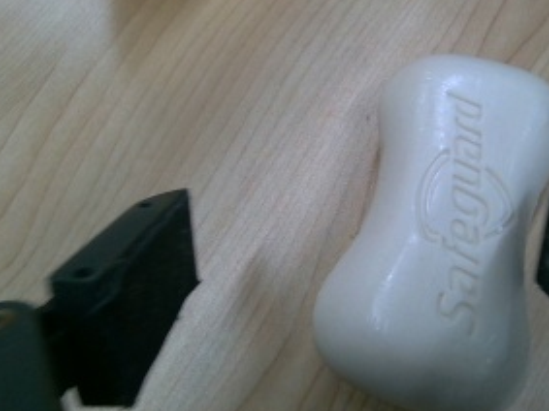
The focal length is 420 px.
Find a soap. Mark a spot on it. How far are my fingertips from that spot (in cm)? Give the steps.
Where the fingertips would meet: pixel (361, 213), depth ≈ 11.2 cm
Soap: pixel (447, 235), depth ≈ 9.9 cm
Forward = object depth − fingertip depth = 9.9 − 11.2 = -1.3 cm
Right of the fingertips ≈ 1.9 cm
Down from the fingertips ≈ 0.5 cm
Distance = √(forward² + right² + down²) = √((-1.3)² + 1.9² + 0.5²) = 2.4 cm
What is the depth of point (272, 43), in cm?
14.6
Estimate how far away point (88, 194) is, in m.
0.135
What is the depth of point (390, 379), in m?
0.094
